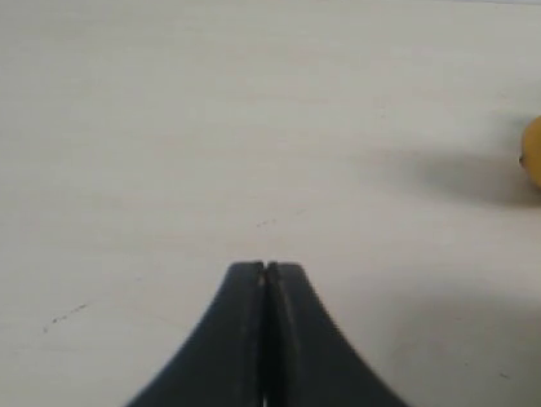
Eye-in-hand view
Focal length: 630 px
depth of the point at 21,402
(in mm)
297
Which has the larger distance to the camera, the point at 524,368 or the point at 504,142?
point at 504,142
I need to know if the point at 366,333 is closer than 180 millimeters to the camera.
No.
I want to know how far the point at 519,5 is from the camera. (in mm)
642
